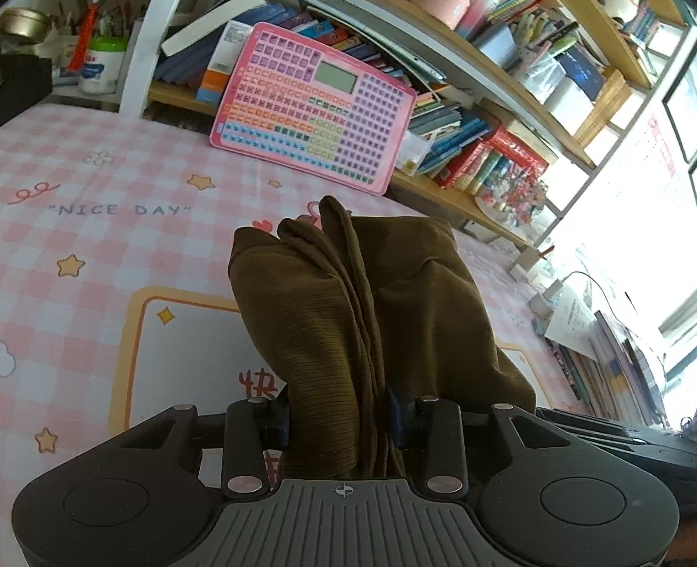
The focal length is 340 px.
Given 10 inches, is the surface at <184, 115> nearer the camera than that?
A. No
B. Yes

A

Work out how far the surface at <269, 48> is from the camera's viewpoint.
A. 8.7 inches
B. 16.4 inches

B

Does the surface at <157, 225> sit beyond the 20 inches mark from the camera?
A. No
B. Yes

A

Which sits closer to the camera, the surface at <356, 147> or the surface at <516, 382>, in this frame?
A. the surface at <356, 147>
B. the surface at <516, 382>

B

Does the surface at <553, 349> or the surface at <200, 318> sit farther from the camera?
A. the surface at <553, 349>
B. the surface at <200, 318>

A

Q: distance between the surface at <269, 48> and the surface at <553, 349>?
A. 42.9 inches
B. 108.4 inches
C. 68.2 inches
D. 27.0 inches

D

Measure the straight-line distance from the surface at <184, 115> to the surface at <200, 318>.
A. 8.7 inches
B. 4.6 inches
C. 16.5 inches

C

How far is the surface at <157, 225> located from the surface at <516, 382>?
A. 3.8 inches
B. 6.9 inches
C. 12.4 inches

C

